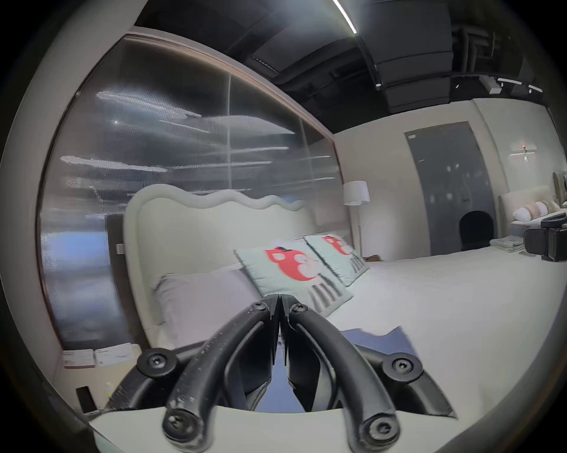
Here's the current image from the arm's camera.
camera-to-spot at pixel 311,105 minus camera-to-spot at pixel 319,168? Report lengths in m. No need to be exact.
1.0 meters
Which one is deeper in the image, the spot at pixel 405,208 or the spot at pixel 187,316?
The spot at pixel 405,208
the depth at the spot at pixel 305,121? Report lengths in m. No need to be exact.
2.3 meters
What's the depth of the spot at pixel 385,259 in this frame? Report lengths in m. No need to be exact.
2.5 meters
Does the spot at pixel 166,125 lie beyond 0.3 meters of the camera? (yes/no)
Yes
